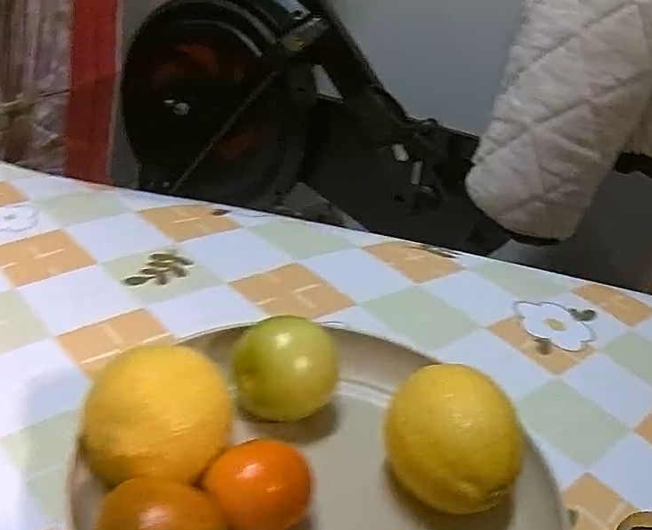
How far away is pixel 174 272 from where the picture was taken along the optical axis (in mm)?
394

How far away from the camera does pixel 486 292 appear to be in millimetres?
436

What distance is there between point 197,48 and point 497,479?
3.736 ft

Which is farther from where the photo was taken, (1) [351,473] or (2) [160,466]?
(1) [351,473]

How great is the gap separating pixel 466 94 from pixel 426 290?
983 millimetres

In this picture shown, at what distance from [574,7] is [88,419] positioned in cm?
74.4

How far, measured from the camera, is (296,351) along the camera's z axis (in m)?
0.276

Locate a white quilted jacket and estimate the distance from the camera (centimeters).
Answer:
(612,62), 71.3 centimeters

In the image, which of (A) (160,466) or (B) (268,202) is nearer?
(A) (160,466)

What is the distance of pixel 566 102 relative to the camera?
29.59 inches

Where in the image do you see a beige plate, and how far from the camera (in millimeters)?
(353, 464), 273 millimeters

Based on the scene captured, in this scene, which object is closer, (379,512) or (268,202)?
(379,512)

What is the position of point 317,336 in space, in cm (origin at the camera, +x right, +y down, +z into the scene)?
(-0.4, 3.0, 28.5)

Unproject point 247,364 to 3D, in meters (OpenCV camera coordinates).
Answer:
(-0.033, 0.041, 0.274)

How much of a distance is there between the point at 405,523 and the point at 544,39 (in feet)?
2.272

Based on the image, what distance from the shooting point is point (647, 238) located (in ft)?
3.843

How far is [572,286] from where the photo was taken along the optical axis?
18.67 inches

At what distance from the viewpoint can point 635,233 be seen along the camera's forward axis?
1.183 m

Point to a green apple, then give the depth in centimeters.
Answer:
(286,367), 27.2 centimeters

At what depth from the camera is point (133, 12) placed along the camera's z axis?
1.380m

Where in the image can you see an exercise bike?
[246,88]
